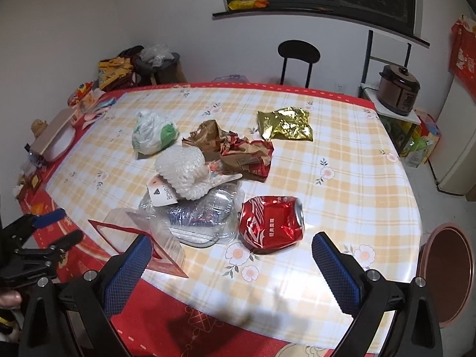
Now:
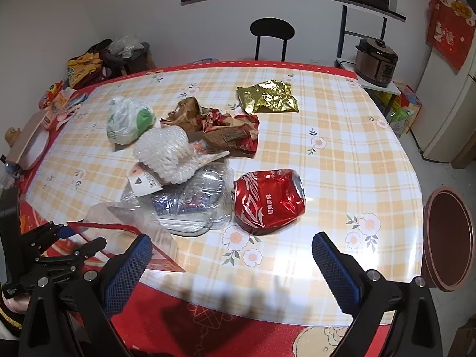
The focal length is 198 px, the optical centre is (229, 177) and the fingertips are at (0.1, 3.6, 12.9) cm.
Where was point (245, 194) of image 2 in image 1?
[250, 216]
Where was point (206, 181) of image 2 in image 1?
[217, 200]
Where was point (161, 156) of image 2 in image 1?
[179, 175]
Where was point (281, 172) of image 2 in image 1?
[287, 199]
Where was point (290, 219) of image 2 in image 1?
[288, 244]
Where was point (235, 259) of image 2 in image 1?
[234, 273]
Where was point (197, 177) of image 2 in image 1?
[210, 195]
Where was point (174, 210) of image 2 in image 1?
[186, 222]
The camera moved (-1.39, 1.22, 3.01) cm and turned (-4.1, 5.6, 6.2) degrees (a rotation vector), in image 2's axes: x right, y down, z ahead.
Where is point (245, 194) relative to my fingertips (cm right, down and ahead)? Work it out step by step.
In image 1: (250, 216)
Lens distortion: small
Corrected for the turn = (250, 216) rotated by (4.1, -5.6, -6.2) degrees = (234, 200)
Disparity in x = 234 − 245 = -11 px
Pixels from centre = 234 − 229 = 5 px
Depth = (focal length × move right − pixels from centre × move ahead) ÷ disparity = (198 × (-1.39) − 5 × 3.01) ÷ (-11) = (-275.22 − 15.05) ÷ (-11) = -290.27 ÷ (-11) = 26.4 cm
Right of the camera = (x − centre x) × depth ÷ focal length = (245 − 229) × 26.4 ÷ 198 = 2.1 cm
Down from the camera = (y − centre y) × depth ÷ focal length = (194 − 177) × 26.4 ÷ 198 = 2.3 cm
From the fingertips = (right, down, depth) − fingertips = (2.1, 2.3, 26.4) − (0.1, 3.6, 12.9) = (2.0, -1.3, 13.5) cm
Is that point where the fingertips would close? no
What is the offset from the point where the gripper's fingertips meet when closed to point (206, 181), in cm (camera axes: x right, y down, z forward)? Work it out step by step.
In image 1: (217, 200)
Lens distortion: small
Corrected for the turn = (217, 200) rotated by (4.1, -5.6, -6.2) degrees = (199, 188)
Disparity in x = 199 − 206 = -7 px, too small to triangulate
Depth ≈ 29.3 cm
Right of the camera = (x − centre x) × depth ÷ focal length = (206 − 229) × 29.3 ÷ 198 = -3.4 cm
Down from the camera = (y − centre y) × depth ÷ focal length = (181 − 177) × 29.3 ÷ 198 = 0.6 cm
From the fingertips = (right, down, depth) − fingertips = (-3.4, 0.6, 29.3) − (0.1, 3.6, 12.9) = (-3.5, -3.0, 16.4) cm
Is that point where the fingertips would close? no
